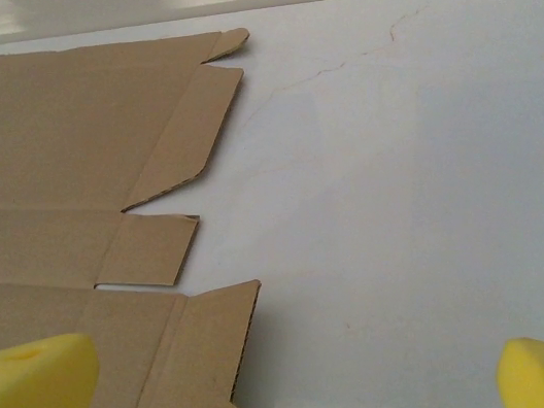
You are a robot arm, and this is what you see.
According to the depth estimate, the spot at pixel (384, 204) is 21 centimetres from the camera.
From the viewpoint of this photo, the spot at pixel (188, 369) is 17 centimetres away.
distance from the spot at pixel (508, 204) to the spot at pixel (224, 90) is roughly 21 centimetres
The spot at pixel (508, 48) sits 27 centimetres from the camera.
